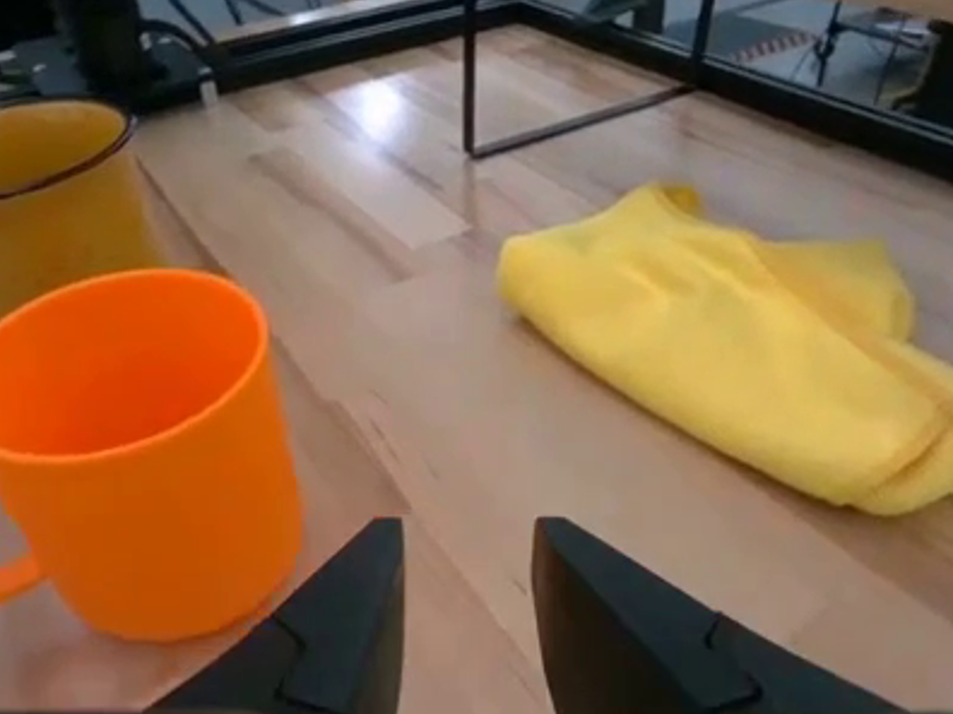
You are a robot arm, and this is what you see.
Input: If I slice the image with a vertical cut through the gripper, which piece, right or left, would contain the orange mug @ (114,412)?
Output: Left.
Input: If I tell the robot to shift its gripper rightward in the camera frame, will that help it reach the orange mug @ (114,412)?
Output: No.
